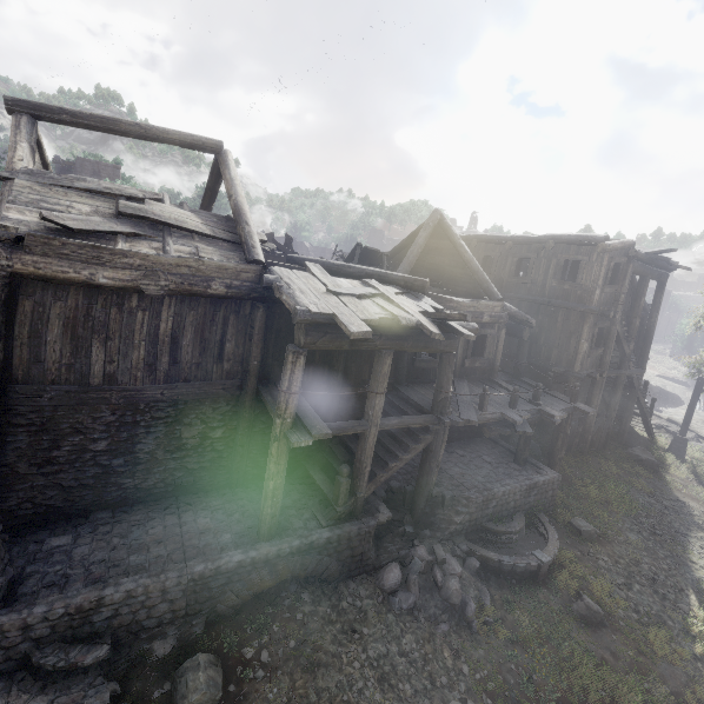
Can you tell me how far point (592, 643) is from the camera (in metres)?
9.42

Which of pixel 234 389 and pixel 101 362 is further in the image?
pixel 234 389

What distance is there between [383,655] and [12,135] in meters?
14.3

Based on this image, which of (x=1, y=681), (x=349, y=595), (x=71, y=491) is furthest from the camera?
(x=349, y=595)

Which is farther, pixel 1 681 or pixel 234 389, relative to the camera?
pixel 234 389

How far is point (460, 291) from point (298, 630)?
12513 mm

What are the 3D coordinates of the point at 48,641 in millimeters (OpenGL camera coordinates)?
(-5066, -4826, -6410)

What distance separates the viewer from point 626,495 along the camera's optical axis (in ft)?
48.6

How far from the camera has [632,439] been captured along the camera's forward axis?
69.3ft

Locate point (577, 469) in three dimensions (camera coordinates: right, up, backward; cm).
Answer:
(1017, -527, -1691)

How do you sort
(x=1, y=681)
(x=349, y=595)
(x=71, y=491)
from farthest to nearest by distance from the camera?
(x=349, y=595) > (x=71, y=491) > (x=1, y=681)

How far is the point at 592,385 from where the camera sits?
17.6 metres

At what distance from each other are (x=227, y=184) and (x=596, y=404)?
59.0 feet

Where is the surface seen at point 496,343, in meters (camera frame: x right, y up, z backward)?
(5.56, 0.35, -14.45)

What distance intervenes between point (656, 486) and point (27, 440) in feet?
76.3

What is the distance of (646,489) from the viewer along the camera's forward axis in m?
16.5

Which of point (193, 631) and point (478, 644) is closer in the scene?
point (193, 631)

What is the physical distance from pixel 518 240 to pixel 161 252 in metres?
16.4

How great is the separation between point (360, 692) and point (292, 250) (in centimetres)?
1483

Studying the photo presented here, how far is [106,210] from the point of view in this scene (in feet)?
27.0

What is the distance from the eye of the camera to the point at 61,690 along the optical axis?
6133 mm

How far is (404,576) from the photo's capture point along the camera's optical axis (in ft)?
31.9

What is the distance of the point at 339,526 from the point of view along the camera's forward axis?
29.9 feet
